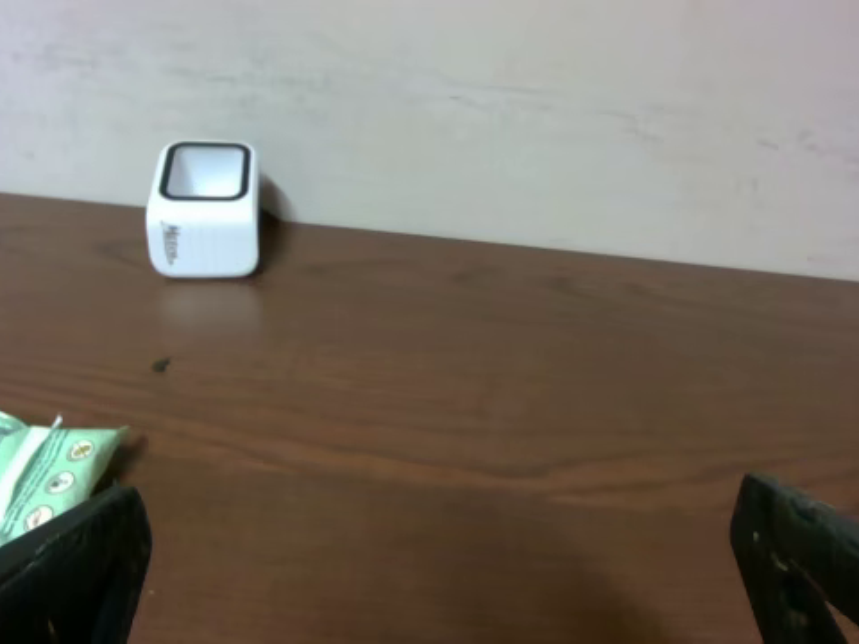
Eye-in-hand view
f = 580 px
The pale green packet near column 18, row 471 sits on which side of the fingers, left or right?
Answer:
My answer: left.
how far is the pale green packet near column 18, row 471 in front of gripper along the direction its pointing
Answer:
Roughly 141 mm.
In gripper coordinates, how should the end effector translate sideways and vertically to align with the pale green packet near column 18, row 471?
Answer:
You'd move 192 mm left and 105 mm down.
